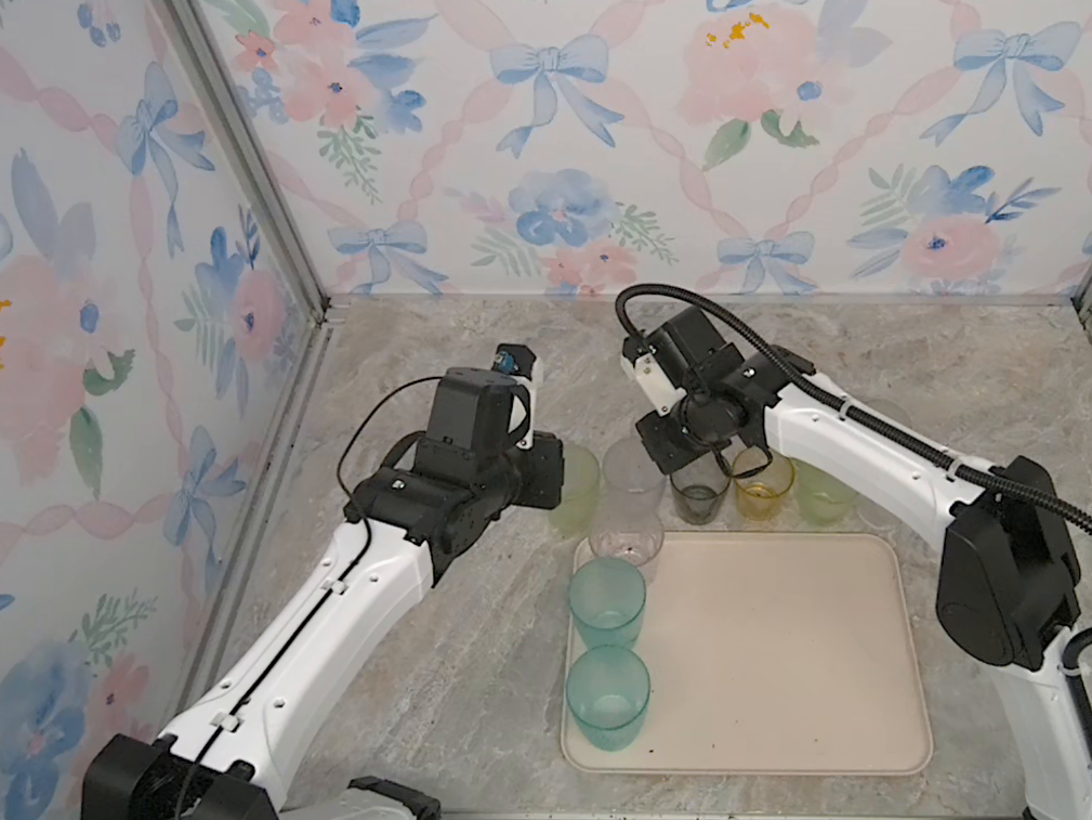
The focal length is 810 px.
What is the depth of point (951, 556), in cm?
54.7
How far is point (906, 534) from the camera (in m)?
0.993
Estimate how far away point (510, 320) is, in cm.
122.5
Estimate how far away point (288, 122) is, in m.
1.051
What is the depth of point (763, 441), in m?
0.688
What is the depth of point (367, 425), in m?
0.657
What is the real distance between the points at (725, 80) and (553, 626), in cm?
69.2
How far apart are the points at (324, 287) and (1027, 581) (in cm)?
108.8
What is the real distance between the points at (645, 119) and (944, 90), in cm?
38.3
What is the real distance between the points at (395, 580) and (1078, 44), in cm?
98.1
